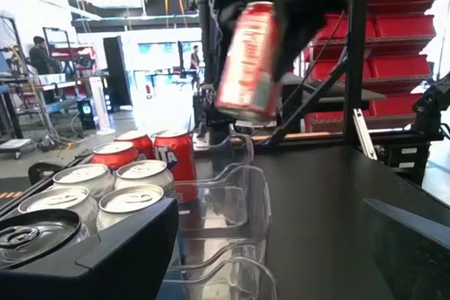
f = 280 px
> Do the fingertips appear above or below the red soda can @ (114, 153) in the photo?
below
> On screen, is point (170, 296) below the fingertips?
yes
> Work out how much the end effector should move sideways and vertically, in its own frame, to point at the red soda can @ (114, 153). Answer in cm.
20.2 centimeters left; 7.3 centimeters down
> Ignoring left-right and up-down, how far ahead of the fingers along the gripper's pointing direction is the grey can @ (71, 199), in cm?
approximately 13.1 centimeters
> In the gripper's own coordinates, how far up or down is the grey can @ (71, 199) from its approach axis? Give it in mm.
66 millimeters down
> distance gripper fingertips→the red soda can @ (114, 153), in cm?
approximately 35.1 centimeters
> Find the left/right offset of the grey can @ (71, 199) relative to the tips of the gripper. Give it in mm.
173 millimeters left
